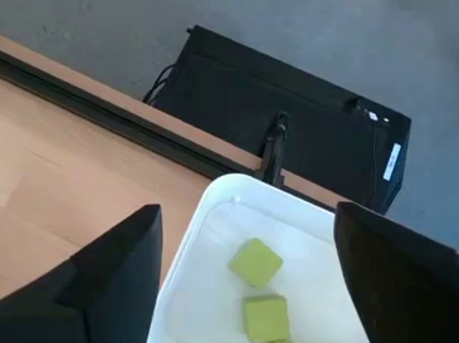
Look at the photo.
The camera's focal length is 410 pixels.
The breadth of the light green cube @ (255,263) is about 3.2 centimetres.
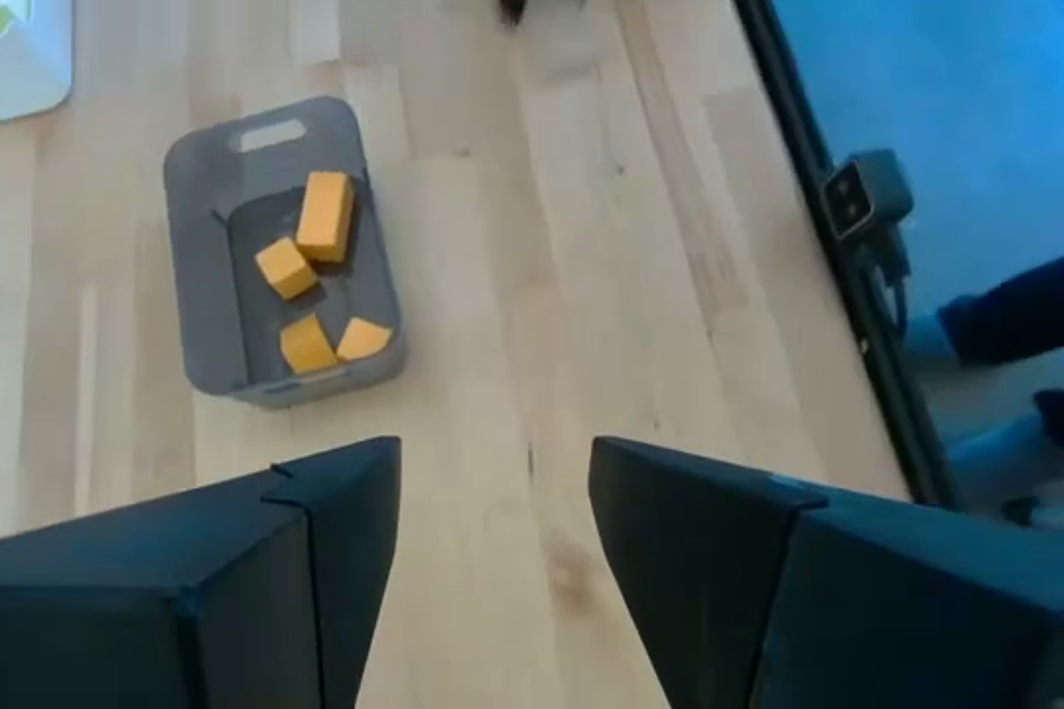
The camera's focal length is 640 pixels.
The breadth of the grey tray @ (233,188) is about 15.9 centimetres.
